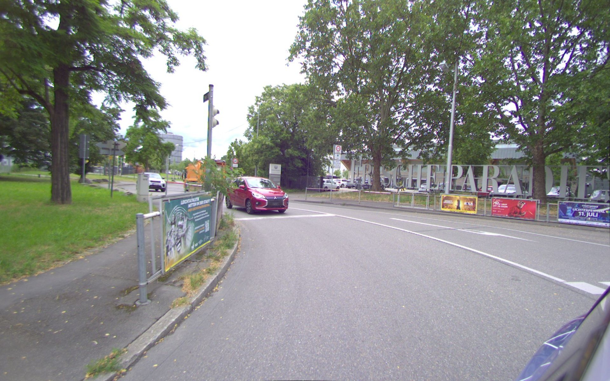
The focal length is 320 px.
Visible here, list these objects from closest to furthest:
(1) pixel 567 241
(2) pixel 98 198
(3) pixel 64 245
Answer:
(3) pixel 64 245, (1) pixel 567 241, (2) pixel 98 198

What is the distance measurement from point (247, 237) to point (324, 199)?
17.4 metres

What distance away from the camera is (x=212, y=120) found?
7.99 metres

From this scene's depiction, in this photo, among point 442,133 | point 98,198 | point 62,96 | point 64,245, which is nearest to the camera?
point 64,245

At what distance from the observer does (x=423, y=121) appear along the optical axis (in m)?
27.8

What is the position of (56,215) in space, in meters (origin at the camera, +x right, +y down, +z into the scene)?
(-5.75, 0.64, 7.43)

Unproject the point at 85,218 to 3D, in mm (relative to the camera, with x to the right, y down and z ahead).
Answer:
(-5045, 708, 7400)

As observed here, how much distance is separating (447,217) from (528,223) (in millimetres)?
2992

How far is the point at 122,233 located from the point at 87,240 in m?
1.03

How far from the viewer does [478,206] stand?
16452 mm

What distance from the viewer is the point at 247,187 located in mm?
12834

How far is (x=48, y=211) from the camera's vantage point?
816 cm

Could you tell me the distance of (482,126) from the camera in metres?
22.0

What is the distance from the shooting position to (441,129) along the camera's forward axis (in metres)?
29.2

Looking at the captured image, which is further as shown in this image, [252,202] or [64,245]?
[252,202]

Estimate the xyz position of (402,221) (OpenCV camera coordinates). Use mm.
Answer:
(3613, 1166, 11187)

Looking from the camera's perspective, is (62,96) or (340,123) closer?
(62,96)

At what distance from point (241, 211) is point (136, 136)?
51.0 m

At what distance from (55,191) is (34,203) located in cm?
61

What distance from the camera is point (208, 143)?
7.80 m

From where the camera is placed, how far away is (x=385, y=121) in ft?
84.1

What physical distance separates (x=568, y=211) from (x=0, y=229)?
62.5ft

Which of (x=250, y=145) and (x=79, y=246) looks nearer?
(x=79, y=246)
